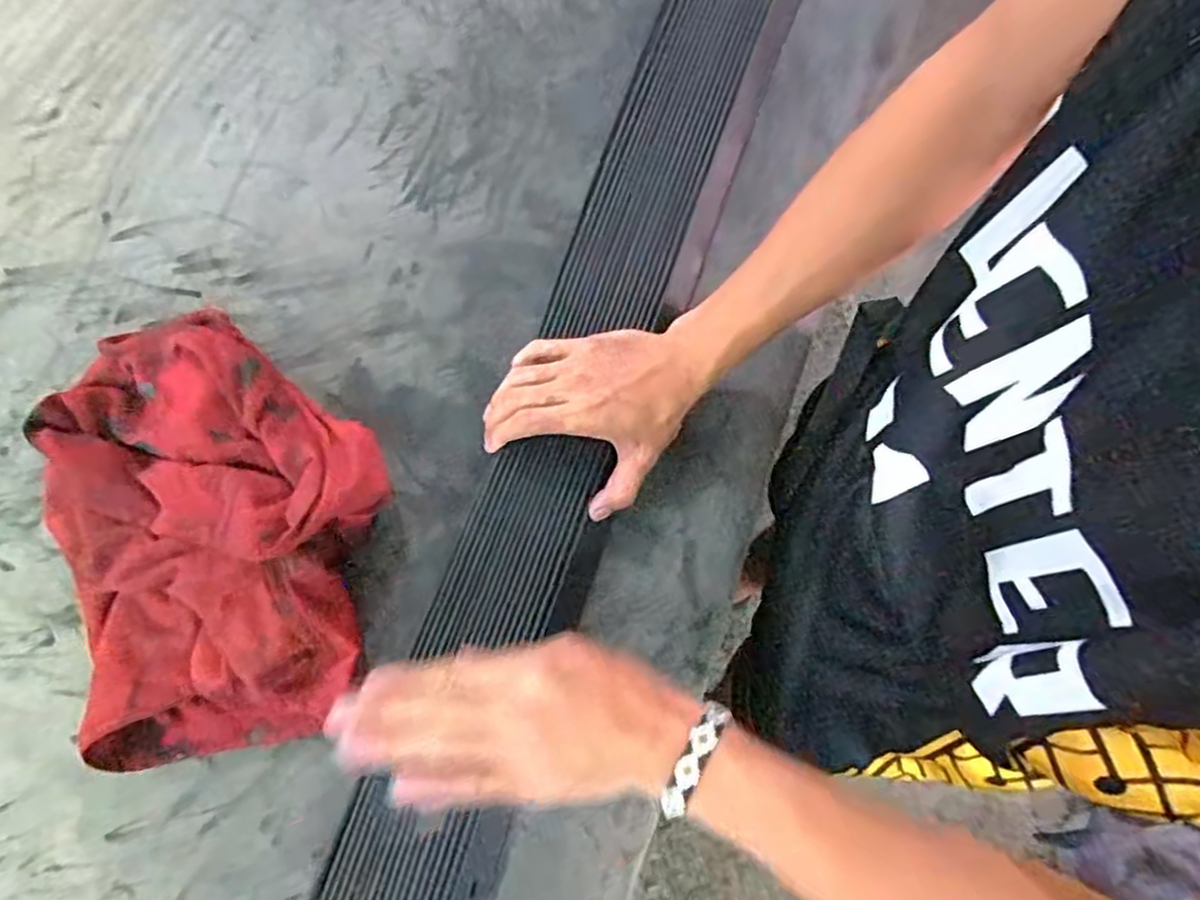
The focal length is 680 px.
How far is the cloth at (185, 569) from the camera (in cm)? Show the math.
Edge pixels: (206, 310), (206, 757)
Actual span ≈ 31.9 cm
Span in pixels = 757 - 310 = 447 px
Distance = focal length · actual span / span in pixels = 680 · 31.9 / 447 = 48.5 cm
